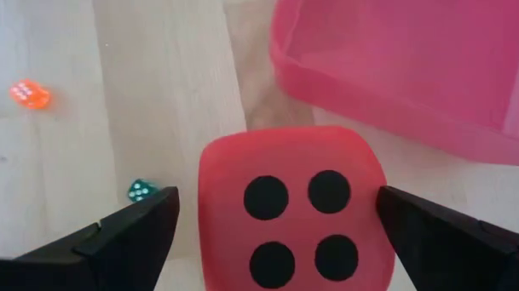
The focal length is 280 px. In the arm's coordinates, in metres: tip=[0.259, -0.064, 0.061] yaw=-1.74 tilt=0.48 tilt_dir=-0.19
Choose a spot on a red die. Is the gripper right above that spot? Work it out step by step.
Red die: at (297, 251)
Spot straight below the gripper: (282, 199)
Gap right in the image ~ 0.005 m
Gap up in the image ~ -0.019 m
Image right, in the arm's axes = (cos(yaw), sin(yaw)) = (cos(-1.74), sin(-1.74)) = (-0.168, -0.986)
Image up, in the arm's axes = (-sin(yaw), cos(yaw)) = (0.986, -0.168)
Move = gap right * image right + gap up * image up = 0.005 * (-0.168, -0.986) + (-0.019) * (0.986, -0.168) = (-0.020, -0.002) m
Goal = tip + move = (0.259, -0.064) + (-0.020, -0.002) = (0.239, -0.066) m
Length of the move = sqrt((-0.020)**2 + (-0.002)**2) = 0.02010 m
Lined up (within 0.02 m)? 0.02010 >= 0.02, so no
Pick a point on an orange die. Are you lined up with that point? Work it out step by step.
Orange die: at (27, 92)
Spot straight below the gripper: (282, 199)
Gap right in the image ~ -0.157 m
Gap up in the image ~ 0.063 m
Image right, in the arm's axes = (cos(yaw), sin(yaw)) = (cos(-1.74), sin(-1.74)) = (-0.168, -0.986)
Image up, in the arm's axes = (-sin(yaw), cos(yaw)) = (0.986, -0.168)
Move = gap right * image right + gap up * image up = -0.157 * (-0.168, -0.986) + 0.063 * (0.986, -0.168) = (0.088, 0.144) m
Goal = tip + move = (0.259, -0.064) + (0.088, 0.144) = (0.347, 0.080) m
Length of the move = sqrt(0.088**2 + 0.144**2) = 0.169 m
Lined up (within 0.02 m)? 0.169 >= 0.02, so no
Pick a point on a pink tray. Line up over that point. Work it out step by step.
Pink tray: at (413, 65)
Spot straight below the gripper: (282, 199)
Gap right in the image ~ 0.102 m
Gap up in the image ~ 0.091 m
Image right, in the arm's axes = (cos(yaw), sin(yaw)) = (cos(-1.74), sin(-1.74)) = (-0.168, -0.986)
Image up, in the arm's axes = (-sin(yaw), cos(yaw)) = (0.986, -0.168)
Move = gap right * image right + gap up * image up = 0.102 * (-0.168, -0.986) + 0.091 * (0.986, -0.168) = (0.073, -0.116) m
Goal = tip + move = (0.259, -0.064) + (0.073, -0.116) = (0.332, -0.180) m
Length of the move = sqrt(0.073**2 + (-0.116)**2) = 0.137 m
Already lined up (within 0.02 m)? 0.137 >= 0.02, so no
